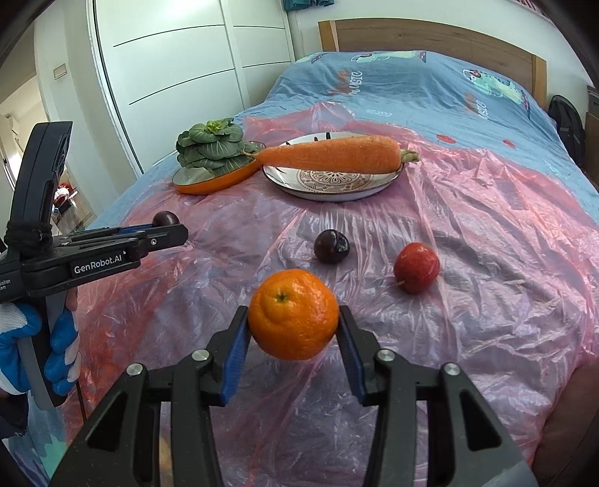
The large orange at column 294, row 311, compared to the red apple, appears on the left side in the image.
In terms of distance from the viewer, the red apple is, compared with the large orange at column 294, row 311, farther.
